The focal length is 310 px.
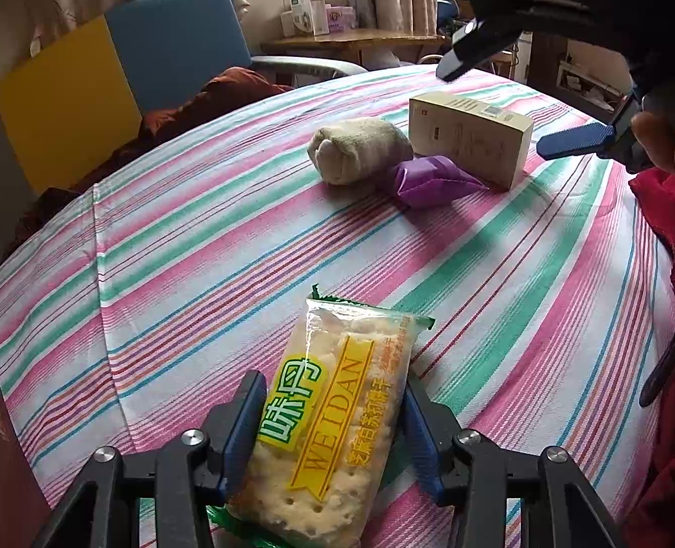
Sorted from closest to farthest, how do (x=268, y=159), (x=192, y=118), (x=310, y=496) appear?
1. (x=310, y=496)
2. (x=268, y=159)
3. (x=192, y=118)

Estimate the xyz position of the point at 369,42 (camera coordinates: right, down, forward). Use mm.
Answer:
(100, -700, 736)

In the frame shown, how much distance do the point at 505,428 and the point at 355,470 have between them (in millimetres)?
67

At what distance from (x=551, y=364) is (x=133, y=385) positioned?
20.5 cm

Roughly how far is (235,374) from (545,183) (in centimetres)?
27.5

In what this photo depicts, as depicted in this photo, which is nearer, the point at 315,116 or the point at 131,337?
the point at 131,337

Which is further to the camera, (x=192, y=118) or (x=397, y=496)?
(x=192, y=118)

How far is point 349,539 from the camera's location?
0.065m

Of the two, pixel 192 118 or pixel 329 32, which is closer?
pixel 192 118

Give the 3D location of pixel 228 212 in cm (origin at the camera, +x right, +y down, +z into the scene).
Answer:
(-7.8, -4.5, 21.2)

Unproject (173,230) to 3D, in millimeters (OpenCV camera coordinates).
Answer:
(-121, -34, 206)

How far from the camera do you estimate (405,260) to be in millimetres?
167

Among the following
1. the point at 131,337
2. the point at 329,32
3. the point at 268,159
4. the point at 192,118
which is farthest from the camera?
the point at 329,32

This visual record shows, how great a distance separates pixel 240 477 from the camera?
0.070 meters

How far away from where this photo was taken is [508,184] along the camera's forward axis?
8.23 inches

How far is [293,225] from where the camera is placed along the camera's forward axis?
0.195 m

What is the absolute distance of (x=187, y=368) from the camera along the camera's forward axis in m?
0.130

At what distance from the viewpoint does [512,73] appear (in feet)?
4.671

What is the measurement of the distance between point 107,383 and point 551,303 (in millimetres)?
244

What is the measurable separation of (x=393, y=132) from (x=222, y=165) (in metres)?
0.159

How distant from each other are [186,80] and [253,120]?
1.930 feet

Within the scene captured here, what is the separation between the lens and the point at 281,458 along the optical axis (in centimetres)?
8.1

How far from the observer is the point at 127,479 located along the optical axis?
2.15 inches
